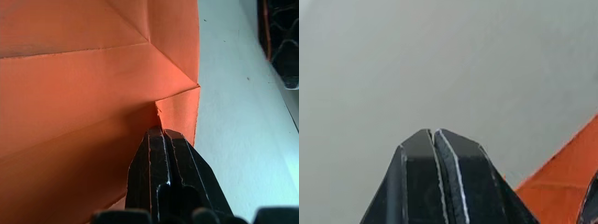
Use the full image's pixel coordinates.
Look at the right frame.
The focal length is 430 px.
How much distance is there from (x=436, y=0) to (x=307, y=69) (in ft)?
0.218

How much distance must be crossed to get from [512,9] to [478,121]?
2.38 inches

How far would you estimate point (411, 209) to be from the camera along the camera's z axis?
6.4cm

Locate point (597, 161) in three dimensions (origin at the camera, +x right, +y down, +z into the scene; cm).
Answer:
(5.0, 1.7, 15.2)

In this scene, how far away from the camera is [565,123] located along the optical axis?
16.7cm

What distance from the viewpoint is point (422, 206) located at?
0.065 m

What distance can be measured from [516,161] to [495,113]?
0.073 ft

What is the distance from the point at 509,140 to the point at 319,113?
7.3cm

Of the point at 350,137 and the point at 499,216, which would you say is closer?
the point at 499,216

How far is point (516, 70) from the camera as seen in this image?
0.597 ft

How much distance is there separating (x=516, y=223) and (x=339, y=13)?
0.151m

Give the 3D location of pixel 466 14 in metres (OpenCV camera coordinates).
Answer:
(0.008, -0.043, 0.195)

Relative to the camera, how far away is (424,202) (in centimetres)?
6.6

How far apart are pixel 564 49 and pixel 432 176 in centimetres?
13.4

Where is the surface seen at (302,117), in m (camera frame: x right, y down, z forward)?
(-0.056, 0.002, 0.163)

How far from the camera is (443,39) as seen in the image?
0.617ft

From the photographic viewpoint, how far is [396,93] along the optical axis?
0.173 metres

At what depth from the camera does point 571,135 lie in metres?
0.163

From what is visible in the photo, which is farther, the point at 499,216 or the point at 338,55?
the point at 338,55

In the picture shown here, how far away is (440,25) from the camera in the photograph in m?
0.191
